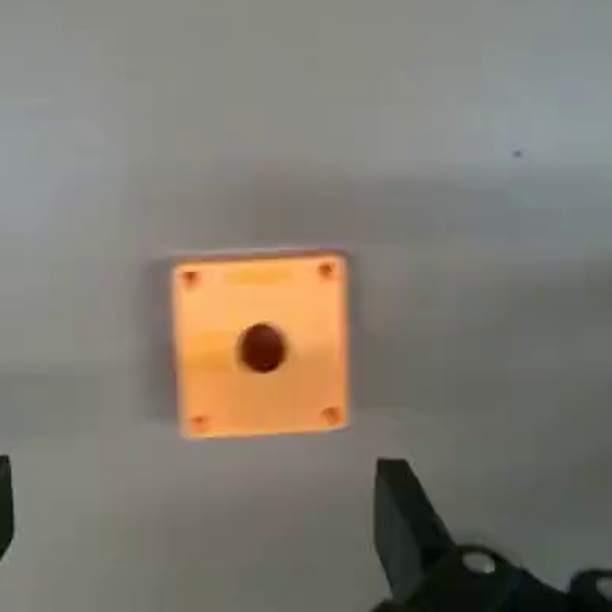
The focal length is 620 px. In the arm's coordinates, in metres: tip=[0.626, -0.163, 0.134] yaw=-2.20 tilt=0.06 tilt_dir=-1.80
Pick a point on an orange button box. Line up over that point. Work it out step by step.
Orange button box: pixel (259, 347)
Where the gripper would land: (201, 360)
Offset right in the image ≈ 0.025 m
Offset up in the image ≈ 0.005 m
Image right, in the arm's axes = (cos(yaw), sin(yaw)) = (cos(-2.20), sin(-2.20)) = (-0.589, -0.808)
Image up, in the arm's axes = (-sin(yaw), cos(yaw)) = (0.808, -0.589)
Move = offset right × image right + offset up × image up = 0.025 × (-0.589, -0.808) + 0.005 × (0.808, -0.589) = (-0.011, -0.023) m
Goal = tip + move = (0.626, -0.163) + (-0.011, -0.023) = (0.615, -0.186) m
Distance to move = √((-0.011)² + (-0.023)²) = 0.025 m
Lined up before the move (within 0.02 m)? 0.025 ≥ 0.02, so no
